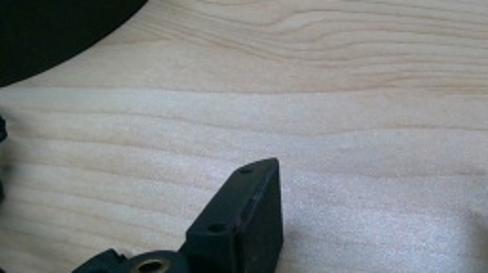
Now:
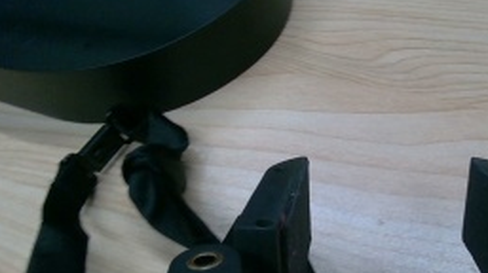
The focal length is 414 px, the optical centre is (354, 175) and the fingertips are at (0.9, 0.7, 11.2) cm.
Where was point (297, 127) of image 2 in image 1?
[165, 112]
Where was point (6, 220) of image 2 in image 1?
out of view
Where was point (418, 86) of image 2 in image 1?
[325, 58]
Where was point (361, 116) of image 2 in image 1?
[250, 97]
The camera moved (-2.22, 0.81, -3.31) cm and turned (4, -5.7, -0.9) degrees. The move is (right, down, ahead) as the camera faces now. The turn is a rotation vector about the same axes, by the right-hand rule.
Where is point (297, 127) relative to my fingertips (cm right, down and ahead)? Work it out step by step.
In image 1: (165, 112)
Lens distortion: small
With the camera's turn undone = (165, 112) rotated by (-4, 5.7, 0.9) degrees = (215, 141)
Parallax in x = 215 - 297 = -82 px
Pixels from centre = 215 - 354 = -139 px
Depth = (focal length * move right - pixels from centre * move ahead) / parallax = (414 * (-2.22) - (-139) * (-3.31)) / (-82) = (-919.08 - 460.09) / (-82) = -1379.17 / (-82) = 16.8 cm
Right of the camera = (x - centre x) * depth / focal length = (297 - 354) * 16.8 / 414 = -2.3 cm
Down from the camera = (y - centre y) * depth / focal length = (127 - 175) * 16.8 / 414 = -1.9 cm
From the fingertips = (right, down, depth) - fingertips = (-2.3, -1.9, 16.8) - (0.9, 0.7, 11.2) = (-3.2, -2.6, 5.6) cm
Between the fingers? no
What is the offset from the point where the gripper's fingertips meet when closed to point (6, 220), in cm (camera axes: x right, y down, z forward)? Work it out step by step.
In image 1: out of view, so can't triangulate
Depth ≈ 15.4 cm
Right of the camera ≈ -13.1 cm
Down from the camera ≈ 1.7 cm
From the fingertips = (right, down, depth) - fingertips = (-13.1, 1.7, 15.4) - (0.9, 0.7, 11.2) = (-14.0, 1.0, 4.2) cm
Between the fingers? no
